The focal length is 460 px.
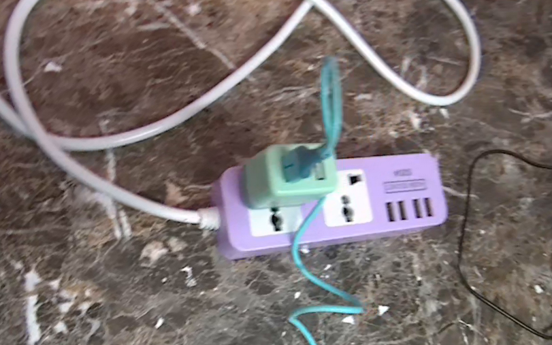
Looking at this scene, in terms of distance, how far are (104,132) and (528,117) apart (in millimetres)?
355

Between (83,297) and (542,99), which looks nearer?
(83,297)

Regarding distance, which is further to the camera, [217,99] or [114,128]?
[217,99]

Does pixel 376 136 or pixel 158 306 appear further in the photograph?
pixel 376 136

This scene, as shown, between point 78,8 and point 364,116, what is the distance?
0.207m

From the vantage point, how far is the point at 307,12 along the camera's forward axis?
366 mm

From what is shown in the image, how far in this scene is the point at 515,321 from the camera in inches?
13.61

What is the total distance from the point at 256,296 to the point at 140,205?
90 mm

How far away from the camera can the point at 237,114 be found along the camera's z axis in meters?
0.323

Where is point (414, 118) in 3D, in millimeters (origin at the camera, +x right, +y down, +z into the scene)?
(111, -39, 372)

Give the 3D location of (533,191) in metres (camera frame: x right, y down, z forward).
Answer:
(0.223, 0.017, 0.392)

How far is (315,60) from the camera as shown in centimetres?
35.6

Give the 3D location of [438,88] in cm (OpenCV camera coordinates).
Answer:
(13.6, -6.4, 38.9)

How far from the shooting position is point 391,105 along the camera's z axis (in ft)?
1.207

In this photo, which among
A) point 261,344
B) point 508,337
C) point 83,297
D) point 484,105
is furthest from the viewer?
point 484,105

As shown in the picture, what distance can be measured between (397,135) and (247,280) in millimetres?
161

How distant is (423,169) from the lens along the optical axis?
323 mm

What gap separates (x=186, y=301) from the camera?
277 mm

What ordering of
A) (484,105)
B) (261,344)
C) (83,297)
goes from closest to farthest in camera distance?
(83,297) → (261,344) → (484,105)

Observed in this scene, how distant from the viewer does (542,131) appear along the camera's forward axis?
0.415 meters

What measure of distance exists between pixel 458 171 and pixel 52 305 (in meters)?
0.307

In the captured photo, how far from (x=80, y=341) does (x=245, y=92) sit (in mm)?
183

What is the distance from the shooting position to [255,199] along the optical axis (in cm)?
25.3
